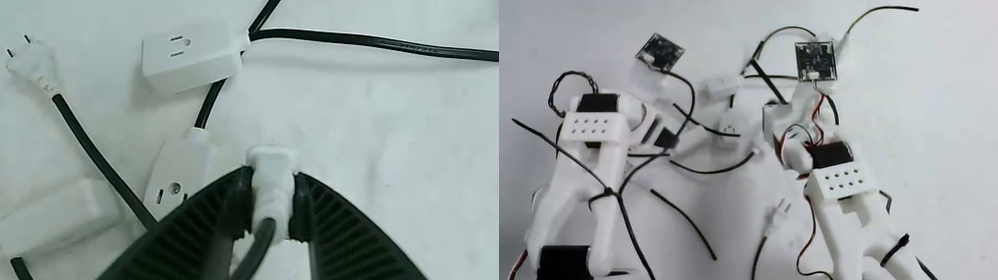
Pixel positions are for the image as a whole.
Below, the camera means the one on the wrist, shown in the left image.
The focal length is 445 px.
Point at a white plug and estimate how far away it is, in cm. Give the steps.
Location: (272, 195)
Edges: (254, 194), (293, 194)
Apparent span = 293 - 254 = 39 px
Physical span ≈ 1.1 cm
Distance from the camera = focal length * physical span / apparent span = 445 * 1.1 / 39 = 12.6 cm
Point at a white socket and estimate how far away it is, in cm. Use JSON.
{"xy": [179, 175], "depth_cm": 20.7}
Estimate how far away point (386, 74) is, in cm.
23.0
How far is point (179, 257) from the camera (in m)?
0.096
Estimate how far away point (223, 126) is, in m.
0.234
